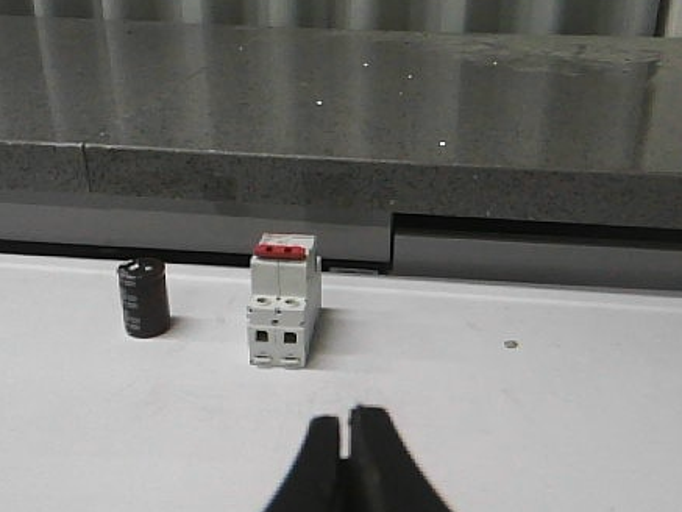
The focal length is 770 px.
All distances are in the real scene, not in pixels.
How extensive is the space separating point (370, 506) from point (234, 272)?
519 millimetres

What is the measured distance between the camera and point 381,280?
588 mm

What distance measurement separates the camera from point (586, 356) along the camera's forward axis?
0.493m

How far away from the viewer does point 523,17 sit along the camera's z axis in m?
1.044

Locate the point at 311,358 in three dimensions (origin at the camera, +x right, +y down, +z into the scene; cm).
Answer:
(-1.9, 6.5, 48.9)

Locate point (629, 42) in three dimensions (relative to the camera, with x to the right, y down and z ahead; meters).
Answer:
(0.369, -0.272, 0.989)

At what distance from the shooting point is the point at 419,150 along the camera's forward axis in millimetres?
565

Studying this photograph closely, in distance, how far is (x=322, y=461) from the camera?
96mm

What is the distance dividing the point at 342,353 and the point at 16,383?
0.198m

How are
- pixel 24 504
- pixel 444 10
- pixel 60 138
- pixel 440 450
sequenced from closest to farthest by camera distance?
pixel 24 504, pixel 440 450, pixel 60 138, pixel 444 10

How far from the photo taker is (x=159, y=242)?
600mm

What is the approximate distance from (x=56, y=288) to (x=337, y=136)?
0.239m

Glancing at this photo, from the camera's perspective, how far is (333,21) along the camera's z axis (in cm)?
109.3

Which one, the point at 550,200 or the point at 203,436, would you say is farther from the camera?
the point at 550,200

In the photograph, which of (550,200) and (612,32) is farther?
(612,32)

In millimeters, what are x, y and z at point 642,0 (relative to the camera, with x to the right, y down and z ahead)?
(398, -337, 1024)

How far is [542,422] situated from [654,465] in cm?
6.1

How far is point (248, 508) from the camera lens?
1.215 feet

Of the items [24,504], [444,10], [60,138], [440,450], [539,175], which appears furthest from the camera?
[444,10]

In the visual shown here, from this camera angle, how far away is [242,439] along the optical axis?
0.416 metres

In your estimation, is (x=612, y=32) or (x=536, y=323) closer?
(x=536, y=323)

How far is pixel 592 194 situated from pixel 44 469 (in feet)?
1.252

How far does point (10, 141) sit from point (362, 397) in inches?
12.82
